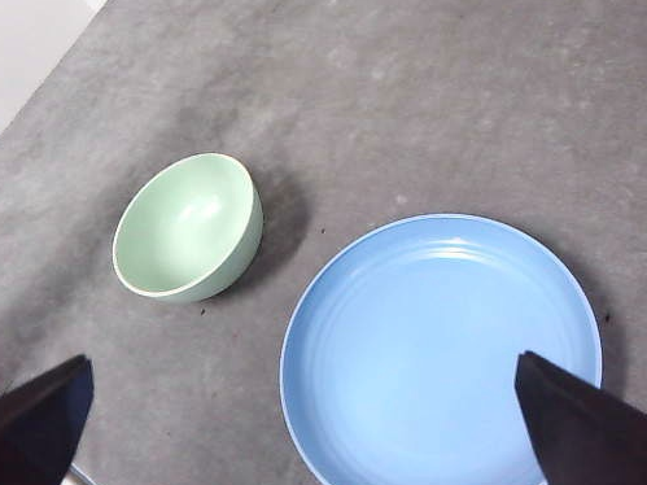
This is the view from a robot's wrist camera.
Which is the more distant of pixel (361,244) and the bowl at (188,227)? -> The bowl at (188,227).
The plate at (442,371) nearer to the lens than pixel (157,398)? (Y/N) -> Y.
Quick one: depth of pixel (83,53) (millimeters)? -> 798 millimetres.
Please report the distance between the lens and pixel (530,73). I need it in millimeters. -> 470 millimetres.
